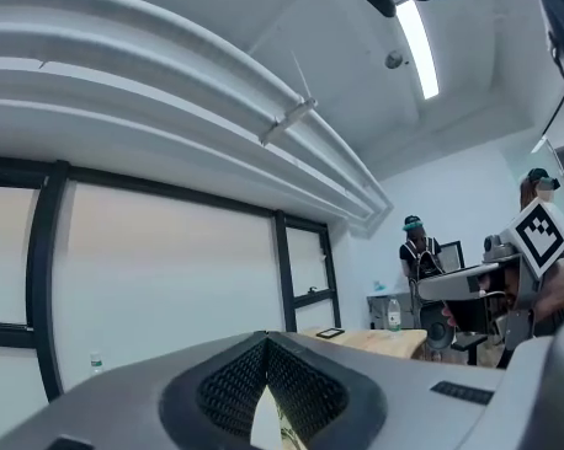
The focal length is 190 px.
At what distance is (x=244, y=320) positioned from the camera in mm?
1287

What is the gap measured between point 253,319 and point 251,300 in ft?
0.494

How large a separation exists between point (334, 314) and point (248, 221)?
5.278 feet

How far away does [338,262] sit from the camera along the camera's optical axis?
7.559 ft

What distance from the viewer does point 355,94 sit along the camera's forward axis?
2300mm

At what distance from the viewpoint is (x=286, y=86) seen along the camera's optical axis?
86.3cm

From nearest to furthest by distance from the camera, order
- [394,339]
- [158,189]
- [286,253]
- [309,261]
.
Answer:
[394,339] < [158,189] < [286,253] < [309,261]

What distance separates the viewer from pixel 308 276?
6.598ft

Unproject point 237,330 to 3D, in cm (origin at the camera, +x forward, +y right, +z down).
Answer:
(121.6, -32.7, 77.9)

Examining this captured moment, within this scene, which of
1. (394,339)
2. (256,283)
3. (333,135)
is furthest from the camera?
(256,283)

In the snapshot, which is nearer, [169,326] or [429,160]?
[169,326]

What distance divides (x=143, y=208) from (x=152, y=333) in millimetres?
766

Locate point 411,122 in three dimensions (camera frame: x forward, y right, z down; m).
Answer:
(2.787, 2.306, -1.855)

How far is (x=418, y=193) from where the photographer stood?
2.711m

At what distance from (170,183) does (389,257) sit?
10.391 feet

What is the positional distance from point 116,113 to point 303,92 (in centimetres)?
223.1

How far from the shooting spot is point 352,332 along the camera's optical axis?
1.026 meters

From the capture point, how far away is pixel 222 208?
1.444 meters

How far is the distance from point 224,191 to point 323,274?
1584 millimetres

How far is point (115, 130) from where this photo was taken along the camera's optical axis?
67.4cm

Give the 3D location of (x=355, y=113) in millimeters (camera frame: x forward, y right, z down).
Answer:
(2652, 1157, -1758)

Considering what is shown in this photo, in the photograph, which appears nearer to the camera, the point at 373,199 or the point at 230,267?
the point at 230,267

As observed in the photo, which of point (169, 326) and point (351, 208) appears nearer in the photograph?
point (169, 326)
